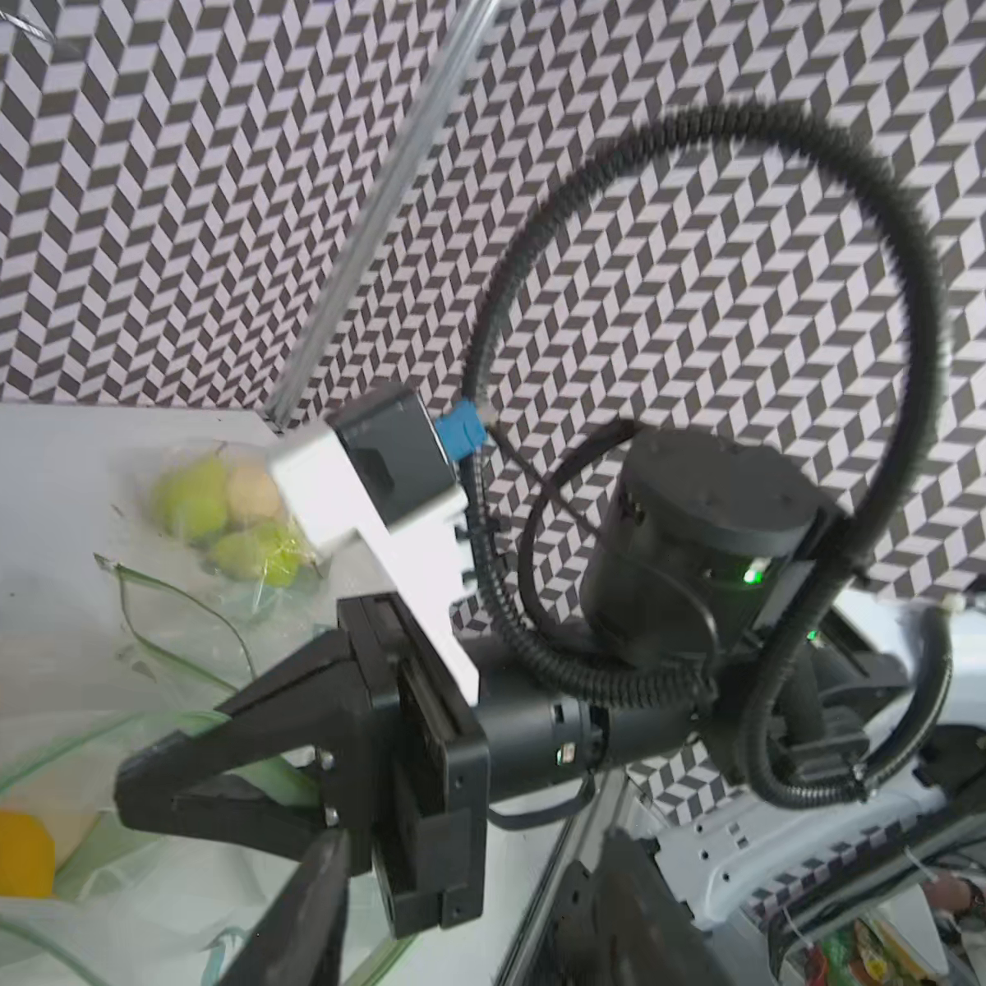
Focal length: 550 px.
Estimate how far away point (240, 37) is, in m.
0.51
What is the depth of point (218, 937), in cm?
36.1
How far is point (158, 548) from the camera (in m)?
0.58
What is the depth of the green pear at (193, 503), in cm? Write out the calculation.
Actual size ≈ 8.5 cm
Endpoints: (157, 520), (226, 488)
Size in pixels = √((226 − 157)² + (520 − 488)²) = 76 px
Distance from the camera = focal length × actual size / size in pixels = 550 × 8.5 / 76 = 61.5 cm
